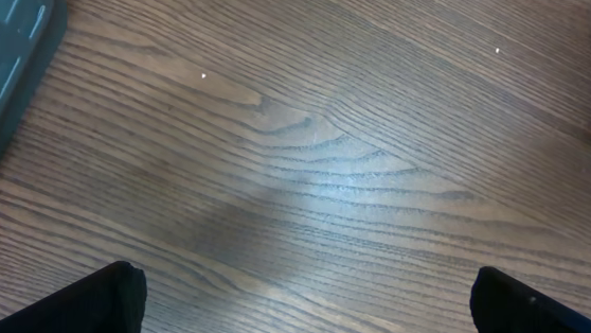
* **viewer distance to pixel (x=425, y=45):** 0.275 m
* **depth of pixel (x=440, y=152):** 0.274 m
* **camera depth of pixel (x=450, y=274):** 0.271 m
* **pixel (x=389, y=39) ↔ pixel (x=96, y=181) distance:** 0.241 m
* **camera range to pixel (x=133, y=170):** 0.242 m
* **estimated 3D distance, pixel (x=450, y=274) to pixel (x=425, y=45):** 0.186 m
